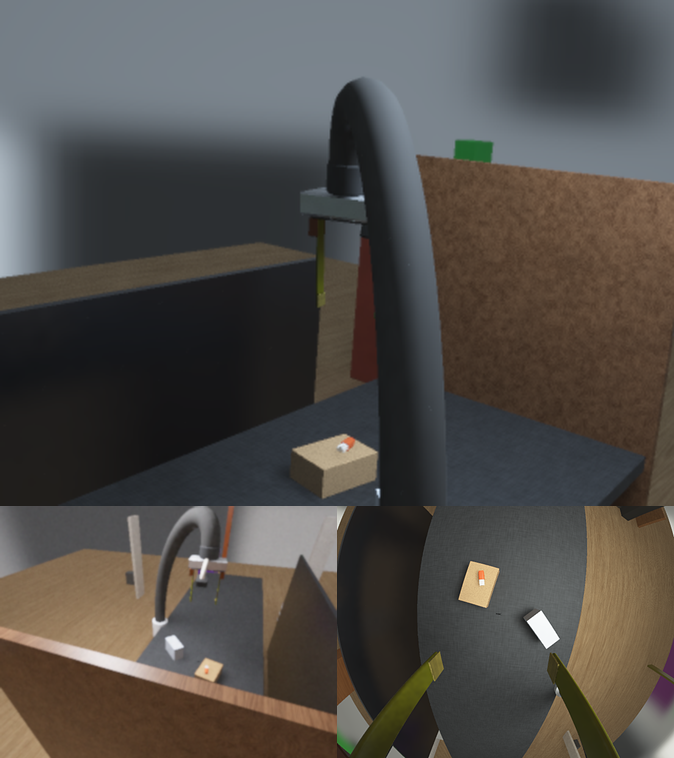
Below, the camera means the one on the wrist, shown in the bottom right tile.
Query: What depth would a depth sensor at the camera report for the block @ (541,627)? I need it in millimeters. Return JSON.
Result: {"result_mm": 337}
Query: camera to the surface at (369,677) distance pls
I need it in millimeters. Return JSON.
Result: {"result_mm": 312}
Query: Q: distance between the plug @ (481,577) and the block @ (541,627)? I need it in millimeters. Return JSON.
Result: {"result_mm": 199}
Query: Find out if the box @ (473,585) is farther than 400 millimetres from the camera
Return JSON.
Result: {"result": false}
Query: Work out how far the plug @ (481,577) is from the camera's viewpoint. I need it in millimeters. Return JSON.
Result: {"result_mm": 305}
